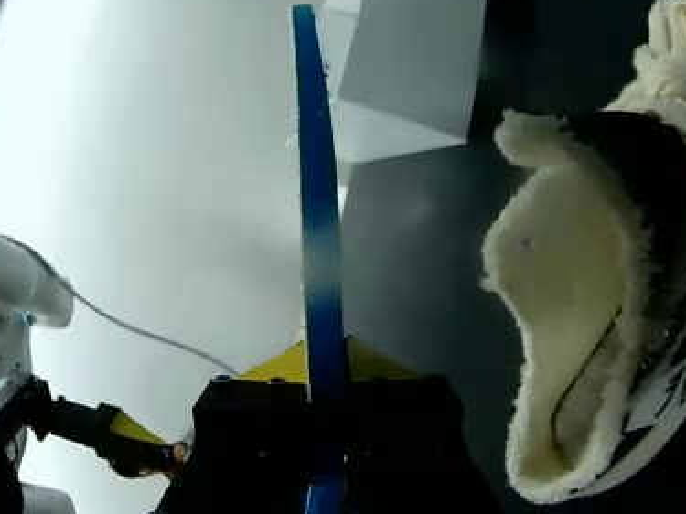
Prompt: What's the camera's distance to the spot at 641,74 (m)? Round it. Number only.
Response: 0.1

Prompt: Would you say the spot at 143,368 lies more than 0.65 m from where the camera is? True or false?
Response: True

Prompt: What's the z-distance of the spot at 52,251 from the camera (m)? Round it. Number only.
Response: 1.4

